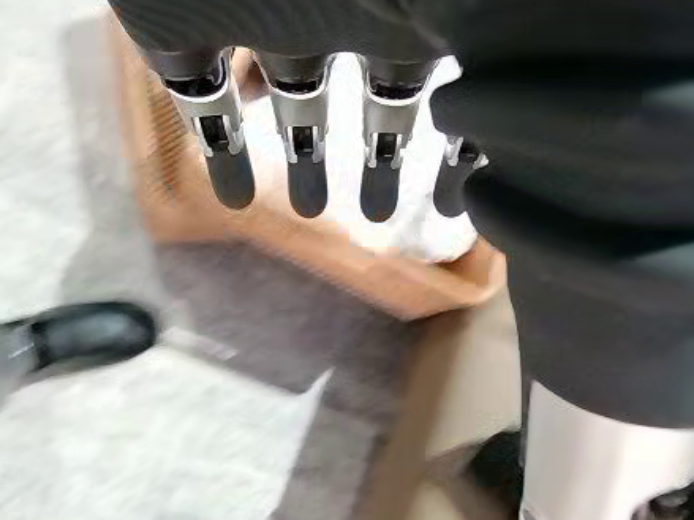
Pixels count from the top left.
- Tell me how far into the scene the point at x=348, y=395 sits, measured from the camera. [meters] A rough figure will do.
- 0.61 m
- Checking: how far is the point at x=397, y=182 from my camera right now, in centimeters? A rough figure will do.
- 18 cm
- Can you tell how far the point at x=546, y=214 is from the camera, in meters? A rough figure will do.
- 0.07 m
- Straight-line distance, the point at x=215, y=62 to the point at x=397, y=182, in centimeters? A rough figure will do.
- 8 cm
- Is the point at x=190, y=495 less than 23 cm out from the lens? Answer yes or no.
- No
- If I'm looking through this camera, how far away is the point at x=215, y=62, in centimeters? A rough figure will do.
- 12 cm
